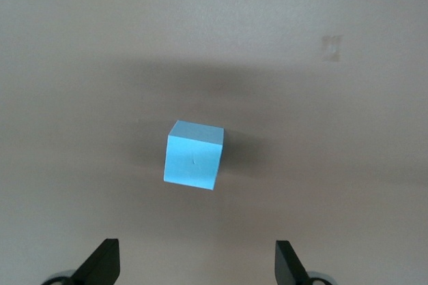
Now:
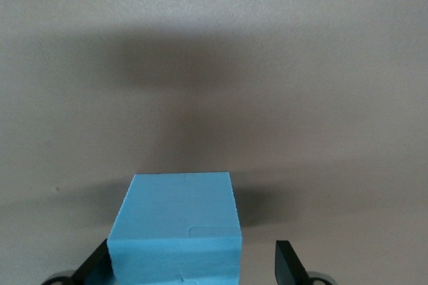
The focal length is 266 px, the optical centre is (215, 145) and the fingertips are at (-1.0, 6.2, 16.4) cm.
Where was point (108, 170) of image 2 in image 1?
[165, 116]
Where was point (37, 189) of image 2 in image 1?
[129, 118]
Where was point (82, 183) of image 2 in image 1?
[151, 119]
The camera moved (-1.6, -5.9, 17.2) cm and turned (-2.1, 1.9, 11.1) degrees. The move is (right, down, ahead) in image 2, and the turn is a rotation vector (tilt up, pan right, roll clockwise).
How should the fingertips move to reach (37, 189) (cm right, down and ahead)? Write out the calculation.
Match in image 1: (129, 118)
Lens distortion: small
Without the rotation = (129, 118) rotated by (2.1, -1.9, -11.1) degrees = (114, 126)
Parallax in x = 114 - 37 = 77 px
Pixels from centre = 114 - 215 = -101 px
Depth = (focal length * move right - pixels from centre * move ahead) / parallax = (266 * (-1.6) - (-101) * 17.2) / 77 = (-425.6 - (-1737.2)) / 77 = 1311.6 / 77 = 17.0 cm
Right of the camera = (x - centre x) * depth / focal length = (37 - 215) * 17.0 / 266 = -11.4 cm
Down from the camera = (y - centre y) * depth / focal length = (189 - 145) * 17.0 / 266 = 2.8 cm
Offset = (right, down, depth) - fingertips = (-11.4, 2.8, 17.0) - (-1.0, 6.2, 16.4) = (-10.4, -3.4, 0.6) cm
Would the fingertips close on that exact spot? no
